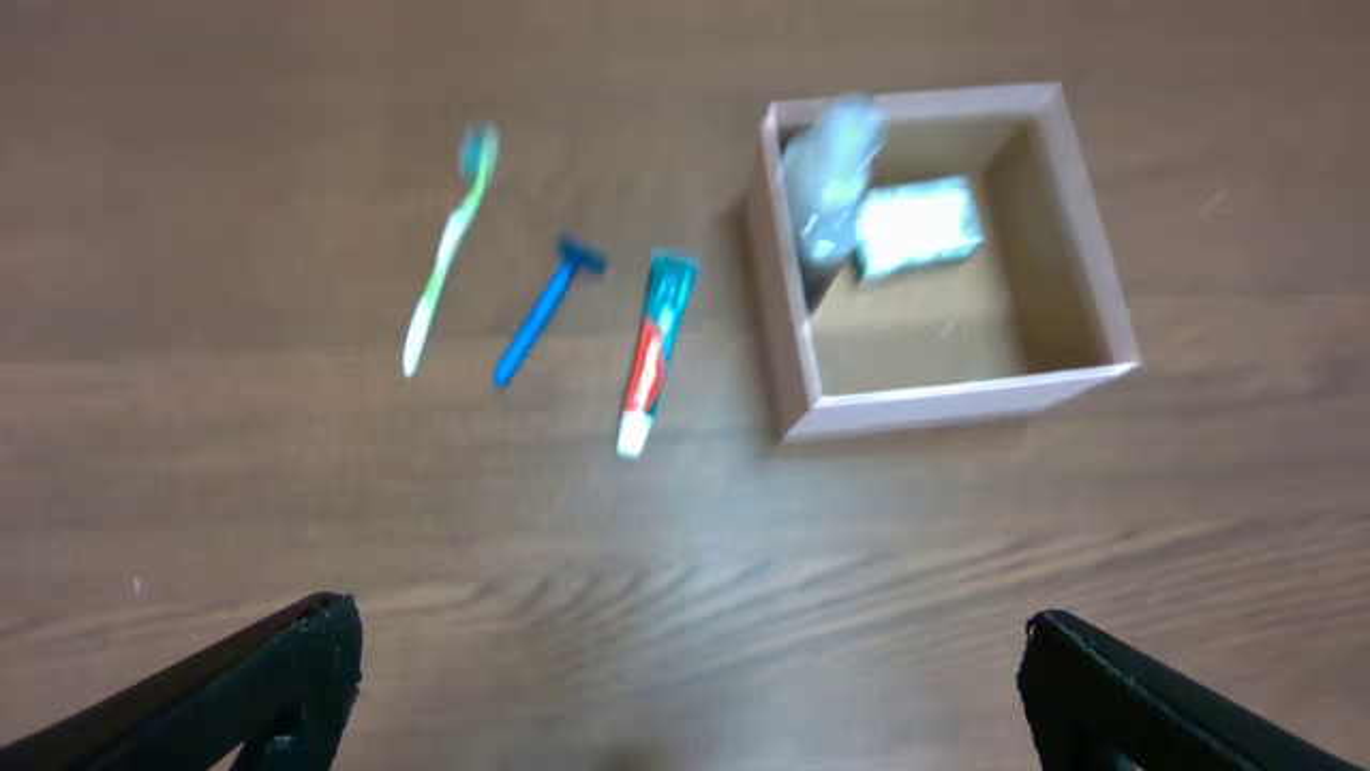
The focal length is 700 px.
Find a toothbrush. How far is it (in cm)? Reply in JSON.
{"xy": [482, 138], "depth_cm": 51.1}
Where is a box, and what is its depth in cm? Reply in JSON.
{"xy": [972, 341], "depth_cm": 49.5}
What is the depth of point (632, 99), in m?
0.53
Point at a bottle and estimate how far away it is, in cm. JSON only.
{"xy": [829, 153], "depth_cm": 34.9}
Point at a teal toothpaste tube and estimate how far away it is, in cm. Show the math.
Pixel: (673, 268)
Edges: (627, 456), (678, 254)
Size in pixels = sqrt((678 - 627)^2 + (456 - 254)^2) = 208 px
Real size ≈ 14.7 cm
Distance from the camera = focal length * real size / size in pixels = 700 * 14.7 / 208 = 49.5 cm
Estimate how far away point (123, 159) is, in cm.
49.1
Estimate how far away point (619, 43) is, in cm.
53.7
